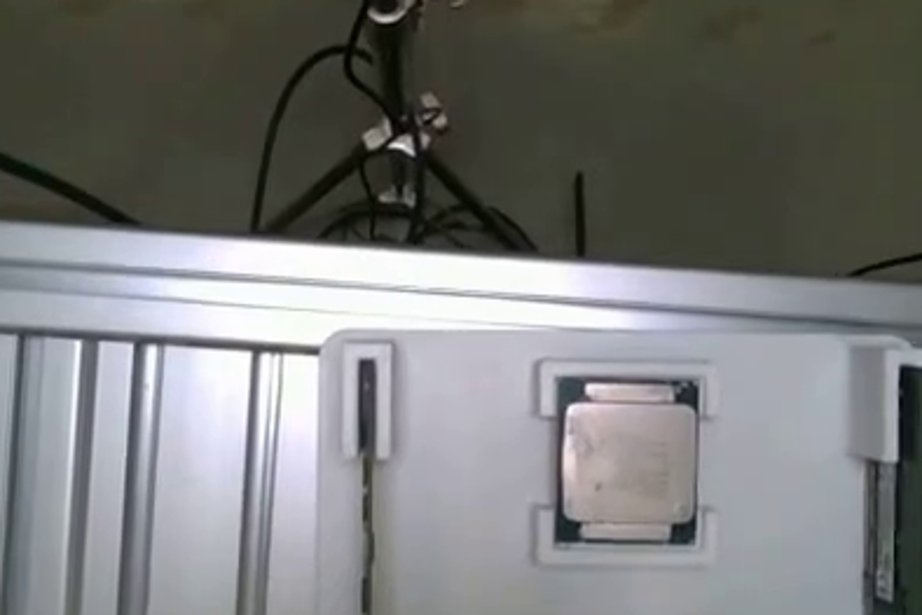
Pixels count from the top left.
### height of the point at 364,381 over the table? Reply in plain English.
It's 0.027 m up.

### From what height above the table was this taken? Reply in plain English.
It's 0.309 m up.

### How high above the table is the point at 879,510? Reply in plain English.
It's 0.017 m up.

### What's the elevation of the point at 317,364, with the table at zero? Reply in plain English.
Its height is 0.000 m.

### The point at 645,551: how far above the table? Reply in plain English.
Its height is 0.017 m.

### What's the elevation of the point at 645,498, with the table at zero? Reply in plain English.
It's 0.022 m up.

